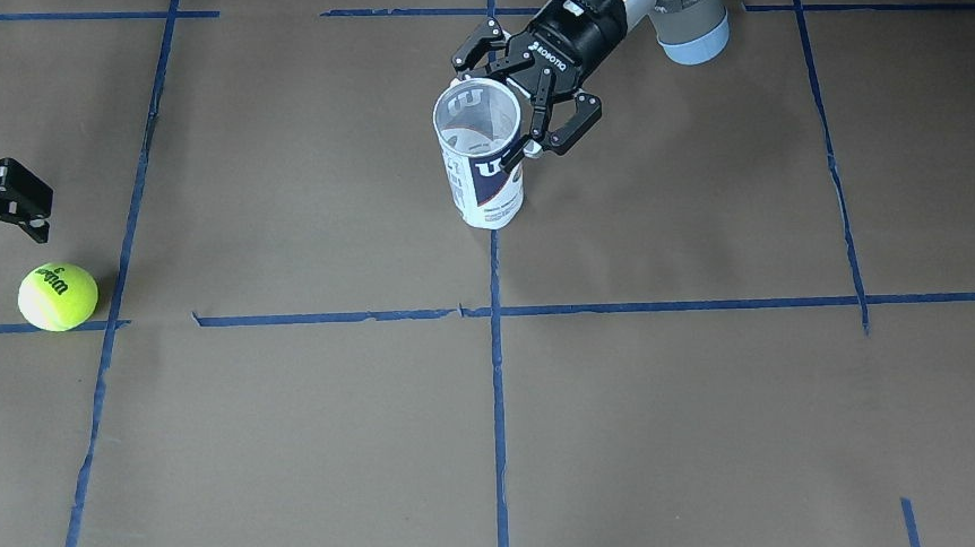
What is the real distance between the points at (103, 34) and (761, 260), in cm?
83.5
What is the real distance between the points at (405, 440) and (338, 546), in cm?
11.2
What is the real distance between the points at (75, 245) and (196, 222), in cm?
12.8
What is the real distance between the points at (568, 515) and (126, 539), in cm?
41.5
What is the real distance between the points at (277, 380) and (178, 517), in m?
0.15
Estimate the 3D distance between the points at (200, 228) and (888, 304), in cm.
75.8
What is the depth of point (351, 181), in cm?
88.9
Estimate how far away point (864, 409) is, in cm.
80.8
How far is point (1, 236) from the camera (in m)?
0.84
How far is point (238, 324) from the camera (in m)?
0.81
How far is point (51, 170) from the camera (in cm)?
88.0
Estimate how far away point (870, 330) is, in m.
0.84
